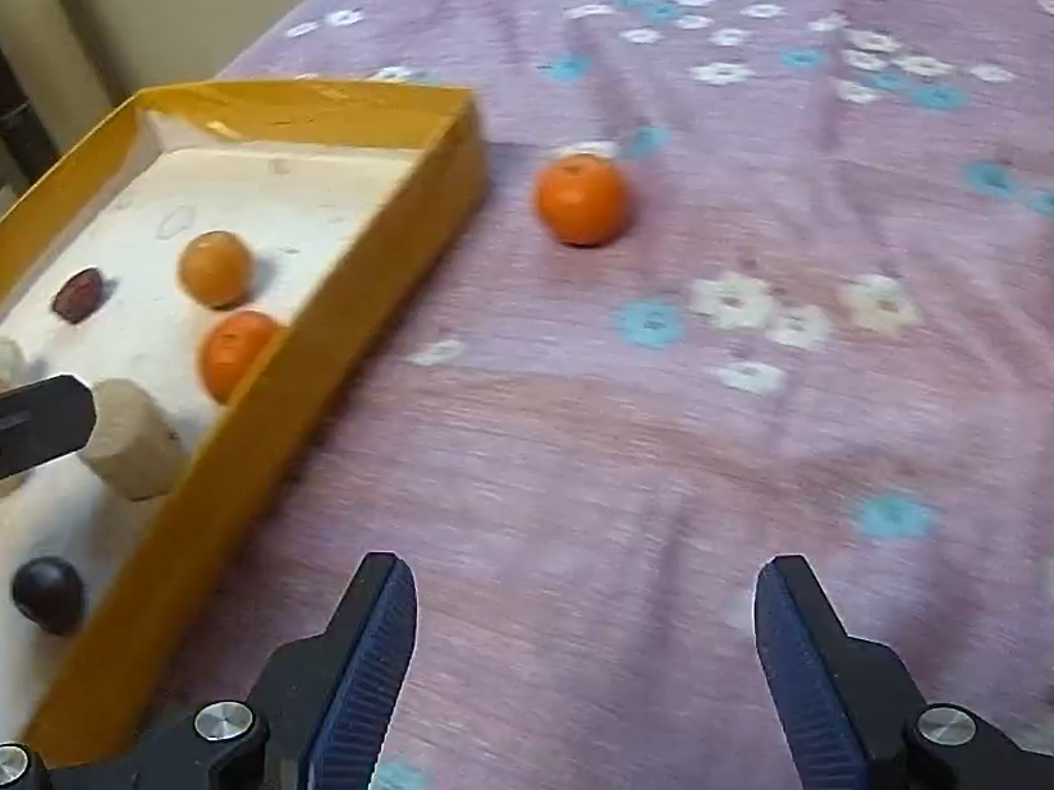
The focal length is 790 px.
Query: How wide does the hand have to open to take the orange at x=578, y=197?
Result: about 35mm
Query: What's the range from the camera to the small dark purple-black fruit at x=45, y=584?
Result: about 203mm
